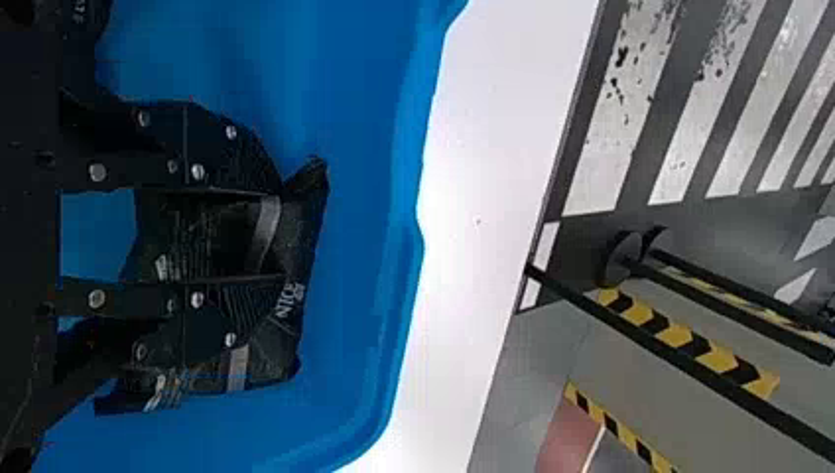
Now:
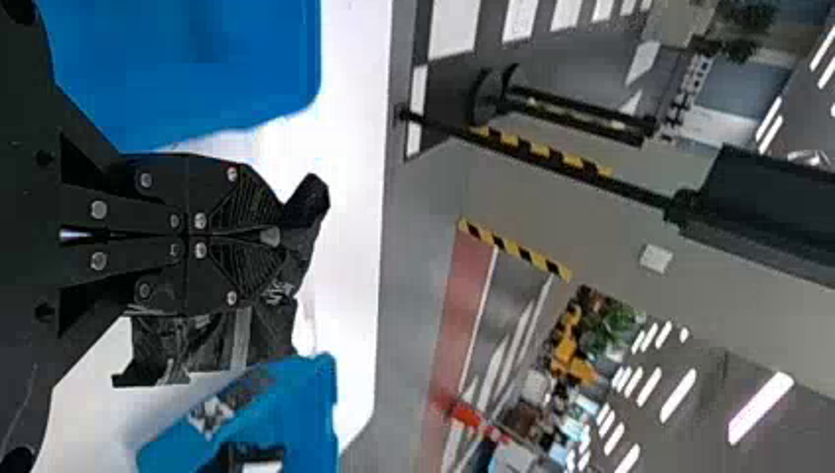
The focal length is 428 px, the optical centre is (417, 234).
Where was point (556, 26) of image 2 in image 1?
[712, 194]
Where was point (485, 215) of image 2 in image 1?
[597, 390]
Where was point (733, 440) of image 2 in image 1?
out of view
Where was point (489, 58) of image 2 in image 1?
[630, 220]
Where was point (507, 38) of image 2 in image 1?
[653, 202]
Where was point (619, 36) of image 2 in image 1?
[790, 208]
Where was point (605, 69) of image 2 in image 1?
[768, 245]
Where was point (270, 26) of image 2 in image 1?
[333, 326]
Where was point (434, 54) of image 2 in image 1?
[569, 211]
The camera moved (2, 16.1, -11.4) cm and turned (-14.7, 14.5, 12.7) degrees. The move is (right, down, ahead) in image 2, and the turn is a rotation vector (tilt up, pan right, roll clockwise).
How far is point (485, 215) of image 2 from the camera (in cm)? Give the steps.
Same point in image 1: (597, 390)
Lens distortion: small
Corrected for the turn = (597, 390) rotated by (14.7, -14.5, -12.7) degrees = (489, 241)
Shift in y = 241 − 215 = 26 px
Pixels from centre = 241 − 234 = 7 px
Depth = (focal length × move down − pixels from centre × move ahead) ÷ shift = (428 × 16.1 − 7 × (-11.4)) ÷ 26 = (6890.8 − (-79.8)) ÷ 26 = 6970.6 ÷ 26 = 268.1 cm
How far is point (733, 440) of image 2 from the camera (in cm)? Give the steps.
Same point in image 1: out of view, so can't triangulate
Estimated depth ≈ 410.6 cm
